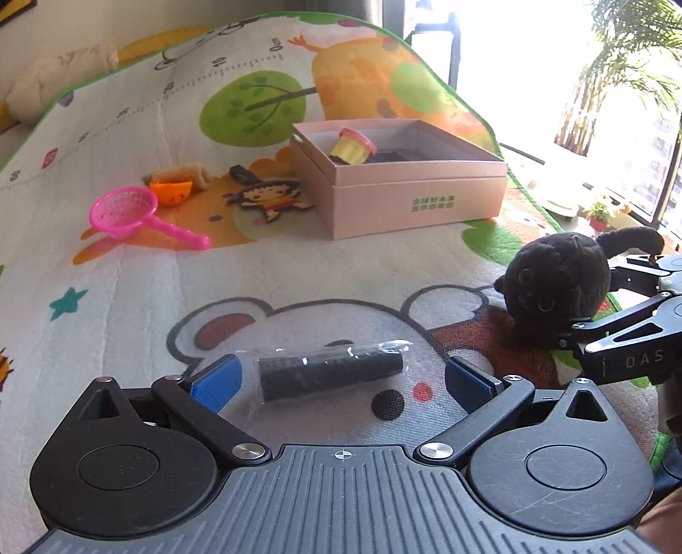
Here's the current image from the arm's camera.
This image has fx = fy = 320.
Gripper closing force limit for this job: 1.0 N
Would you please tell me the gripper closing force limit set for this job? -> 1.0 N
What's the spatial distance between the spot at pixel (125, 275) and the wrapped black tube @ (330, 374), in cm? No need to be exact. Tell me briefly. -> About 22 centimeters apart.
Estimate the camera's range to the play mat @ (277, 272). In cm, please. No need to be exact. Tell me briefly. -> The depth is 25 centimeters.
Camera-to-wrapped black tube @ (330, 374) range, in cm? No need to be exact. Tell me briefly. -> It's 14 centimeters away.
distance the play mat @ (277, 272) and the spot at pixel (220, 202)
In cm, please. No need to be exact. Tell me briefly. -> About 16 centimeters apart.
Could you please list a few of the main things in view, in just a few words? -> Pink box, pink scoop, black plush toy, wrapped black object, patterned mat
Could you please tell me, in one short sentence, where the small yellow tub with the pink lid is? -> The small yellow tub is in the open pink box.
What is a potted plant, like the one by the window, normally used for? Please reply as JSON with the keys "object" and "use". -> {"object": "potted plant", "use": "decorating a space with greenery"}
